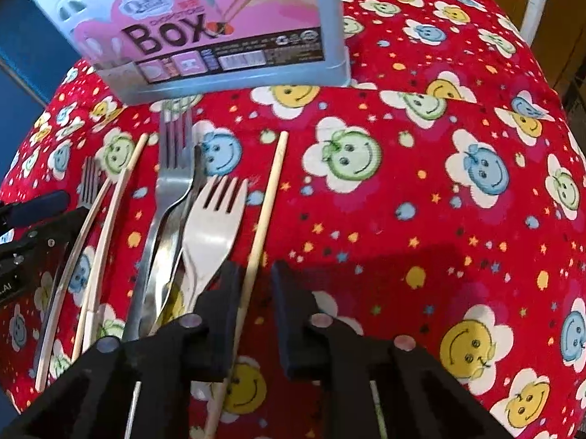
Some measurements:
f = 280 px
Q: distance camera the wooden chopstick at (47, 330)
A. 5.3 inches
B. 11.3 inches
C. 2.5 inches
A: A
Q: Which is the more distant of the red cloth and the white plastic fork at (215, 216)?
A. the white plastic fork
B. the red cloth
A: A
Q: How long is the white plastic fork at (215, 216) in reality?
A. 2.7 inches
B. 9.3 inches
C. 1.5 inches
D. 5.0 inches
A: A
